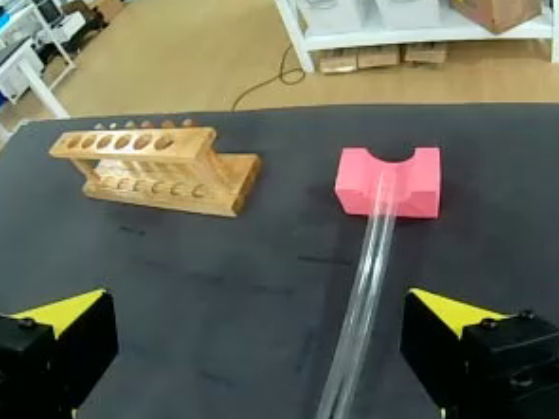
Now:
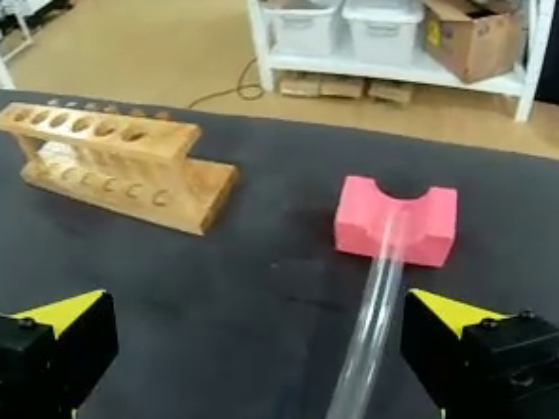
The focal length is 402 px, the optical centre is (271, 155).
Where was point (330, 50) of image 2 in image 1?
[360, 23]
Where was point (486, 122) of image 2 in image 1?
[522, 69]
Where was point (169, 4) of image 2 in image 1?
[200, 5]
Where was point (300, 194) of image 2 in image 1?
[313, 170]
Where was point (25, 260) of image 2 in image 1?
[95, 261]
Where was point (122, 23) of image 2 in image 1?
[158, 32]
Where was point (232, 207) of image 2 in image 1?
[258, 189]
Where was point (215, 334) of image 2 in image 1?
[249, 295]
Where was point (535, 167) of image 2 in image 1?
[527, 114]
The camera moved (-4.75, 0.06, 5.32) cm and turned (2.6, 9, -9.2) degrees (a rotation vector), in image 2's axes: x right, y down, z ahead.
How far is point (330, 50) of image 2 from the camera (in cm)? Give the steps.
Match in image 1: (360, 23)
Lens distortion: too large to triangulate
Depth by eye ≈ 160.0 cm
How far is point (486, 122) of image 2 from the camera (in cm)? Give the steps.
Match in image 1: (522, 69)
Lens distortion: too large to triangulate
Depth by eye ≈ 144.8 cm
